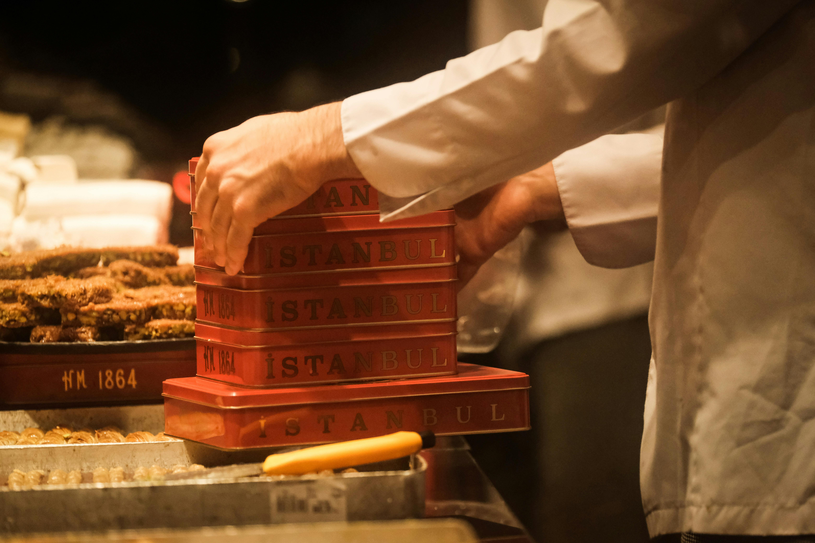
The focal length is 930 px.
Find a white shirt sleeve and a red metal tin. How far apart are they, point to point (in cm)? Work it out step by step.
White shirt sleeve: at (612, 197), depth ≈ 85.2 cm
Red metal tin: at (347, 408), depth ≈ 67.9 cm
Gap in the image plane ≈ 28.4 cm
Depth gap = 85.2 - 67.9 = 17.3 cm
Distance = √(gap in the image plane² + depth gap²) = √(28.4² + 17.3²) = 33.3 cm
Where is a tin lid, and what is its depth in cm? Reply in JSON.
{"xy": [341, 392], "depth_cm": 67.6}
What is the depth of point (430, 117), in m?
0.633
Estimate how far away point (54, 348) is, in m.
0.862
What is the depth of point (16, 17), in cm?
117.9
